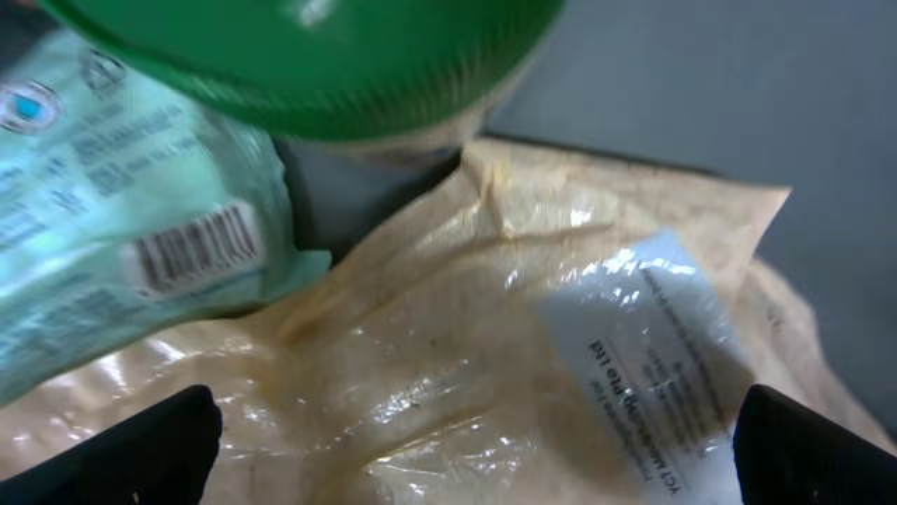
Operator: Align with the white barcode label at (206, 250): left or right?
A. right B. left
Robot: B.
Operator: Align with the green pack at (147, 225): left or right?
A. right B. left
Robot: B.
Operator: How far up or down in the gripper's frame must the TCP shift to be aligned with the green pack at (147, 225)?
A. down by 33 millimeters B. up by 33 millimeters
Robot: B.
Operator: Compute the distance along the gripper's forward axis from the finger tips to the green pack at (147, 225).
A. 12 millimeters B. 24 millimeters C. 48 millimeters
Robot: B.
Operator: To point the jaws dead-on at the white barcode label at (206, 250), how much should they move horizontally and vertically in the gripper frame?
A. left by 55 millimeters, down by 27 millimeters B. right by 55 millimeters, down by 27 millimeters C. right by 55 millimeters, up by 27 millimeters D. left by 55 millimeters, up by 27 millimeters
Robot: D.
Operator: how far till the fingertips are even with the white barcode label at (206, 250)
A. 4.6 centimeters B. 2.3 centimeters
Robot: B.
